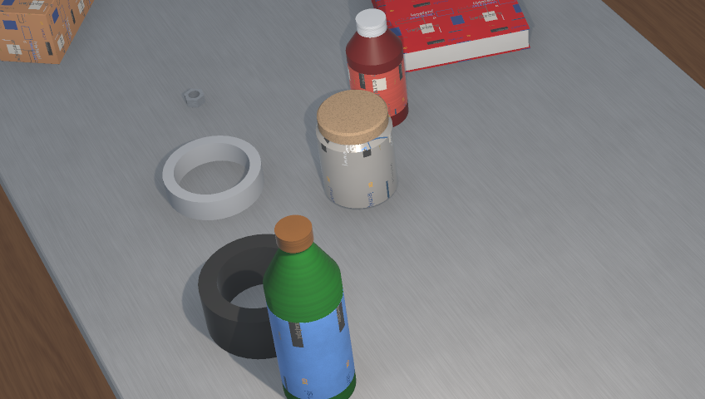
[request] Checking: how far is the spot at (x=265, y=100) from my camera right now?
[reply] 1.67 m
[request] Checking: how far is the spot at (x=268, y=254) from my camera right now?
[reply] 1.44 m
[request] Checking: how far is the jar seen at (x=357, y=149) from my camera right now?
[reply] 1.47 m
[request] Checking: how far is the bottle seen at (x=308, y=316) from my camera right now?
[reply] 1.27 m
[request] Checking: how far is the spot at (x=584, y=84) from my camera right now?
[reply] 1.63 m
